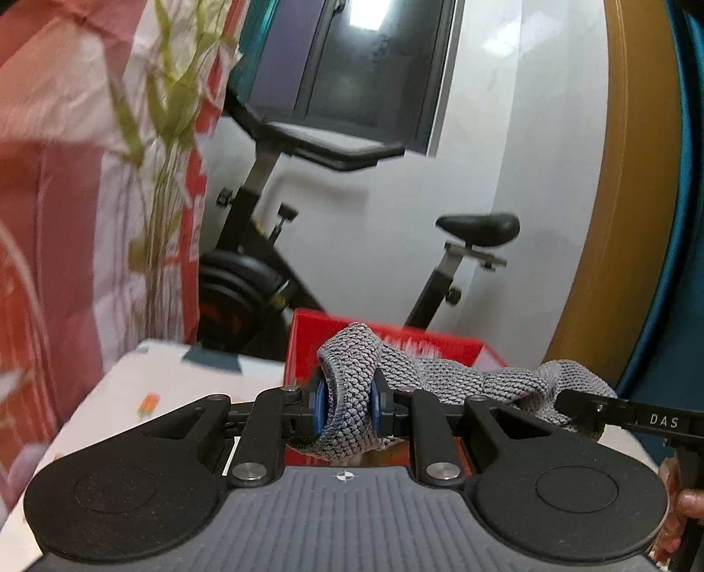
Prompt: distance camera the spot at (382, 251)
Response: about 115.0 cm

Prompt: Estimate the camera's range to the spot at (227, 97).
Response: about 62.4 cm

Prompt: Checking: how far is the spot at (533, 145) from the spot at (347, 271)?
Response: about 78.9 cm

